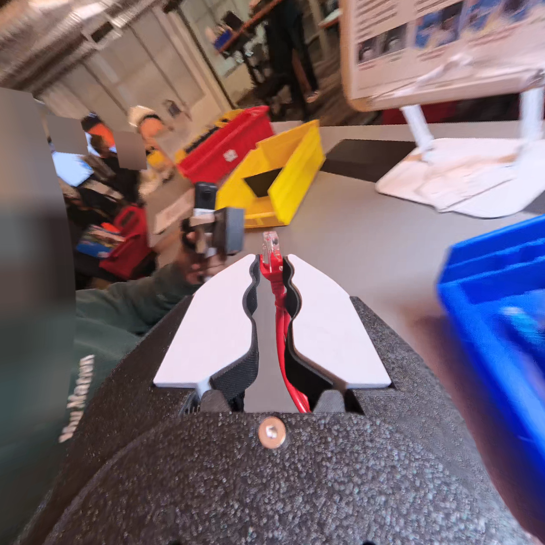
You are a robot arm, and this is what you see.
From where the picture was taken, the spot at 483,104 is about 63 in away.
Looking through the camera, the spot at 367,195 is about 19 in away.
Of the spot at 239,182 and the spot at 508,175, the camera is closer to the spot at 508,175.
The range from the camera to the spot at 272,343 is 15 in.
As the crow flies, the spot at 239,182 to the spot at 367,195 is 14 in.
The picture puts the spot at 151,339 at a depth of 3 in.
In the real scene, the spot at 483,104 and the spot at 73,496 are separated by 99 in, point to point.
